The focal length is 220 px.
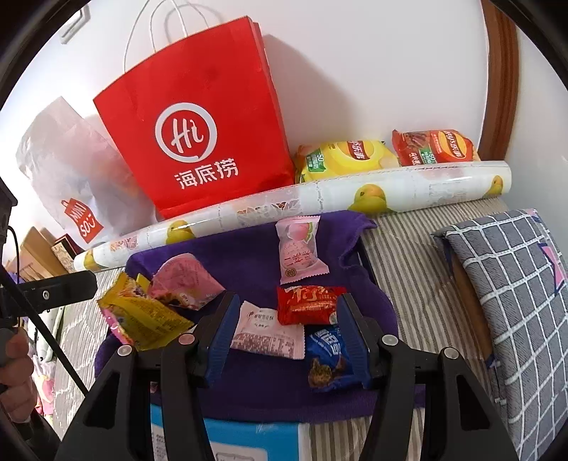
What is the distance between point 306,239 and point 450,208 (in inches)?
9.31

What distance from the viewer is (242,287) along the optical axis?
24.3cm

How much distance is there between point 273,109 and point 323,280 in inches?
7.83

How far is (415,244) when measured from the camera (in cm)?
24.2

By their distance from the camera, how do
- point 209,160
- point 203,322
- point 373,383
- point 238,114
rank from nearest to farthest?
point 373,383, point 203,322, point 238,114, point 209,160

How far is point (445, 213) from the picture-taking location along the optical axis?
0.861 ft

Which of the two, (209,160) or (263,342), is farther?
(209,160)

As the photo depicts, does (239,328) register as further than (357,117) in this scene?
No

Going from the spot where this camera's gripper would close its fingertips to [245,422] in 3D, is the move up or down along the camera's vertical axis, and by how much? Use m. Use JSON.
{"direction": "down", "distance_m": 0.087}

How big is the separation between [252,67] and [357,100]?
20.8 centimetres

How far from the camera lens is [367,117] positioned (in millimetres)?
323

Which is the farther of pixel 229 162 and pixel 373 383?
pixel 229 162

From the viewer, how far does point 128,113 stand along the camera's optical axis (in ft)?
0.596

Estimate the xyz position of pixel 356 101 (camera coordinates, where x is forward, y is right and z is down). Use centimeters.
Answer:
(30.2, 11.5, -23.8)

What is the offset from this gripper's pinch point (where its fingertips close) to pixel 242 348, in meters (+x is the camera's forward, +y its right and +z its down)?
(0.051, -0.044, 0.061)

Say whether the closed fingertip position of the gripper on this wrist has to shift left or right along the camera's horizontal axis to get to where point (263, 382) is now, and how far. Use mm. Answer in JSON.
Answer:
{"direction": "left", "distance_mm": 24}

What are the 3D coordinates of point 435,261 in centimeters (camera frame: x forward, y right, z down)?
(22.0, 17.6, 2.4)

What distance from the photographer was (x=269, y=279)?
0.244 m

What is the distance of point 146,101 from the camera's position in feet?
0.580

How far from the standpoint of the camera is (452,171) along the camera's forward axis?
0.231m

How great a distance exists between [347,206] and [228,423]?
0.802 ft

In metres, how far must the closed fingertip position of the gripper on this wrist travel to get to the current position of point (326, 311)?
0.062

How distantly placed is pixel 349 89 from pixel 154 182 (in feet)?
1.118

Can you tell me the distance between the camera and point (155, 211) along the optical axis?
13.32 inches

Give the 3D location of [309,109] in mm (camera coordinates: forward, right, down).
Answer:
(315, 33, -219)

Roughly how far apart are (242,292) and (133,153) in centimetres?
24.3

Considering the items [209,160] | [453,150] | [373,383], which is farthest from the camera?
[453,150]
